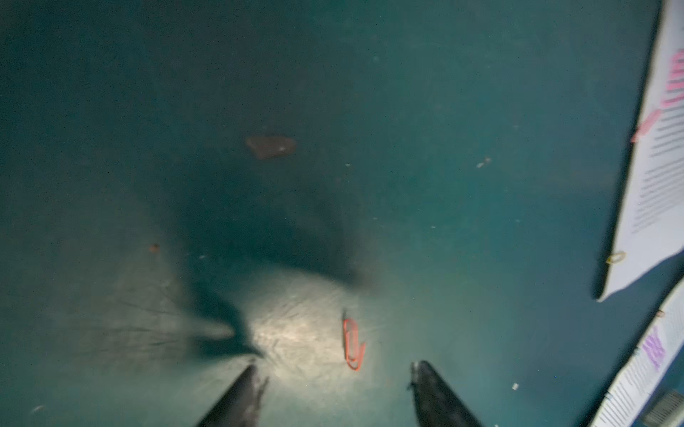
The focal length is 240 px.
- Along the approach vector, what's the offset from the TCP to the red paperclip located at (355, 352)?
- Approx. 0.024 m.
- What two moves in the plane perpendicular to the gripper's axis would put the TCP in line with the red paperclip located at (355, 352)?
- 0.009 m to the right; 0.022 m down.
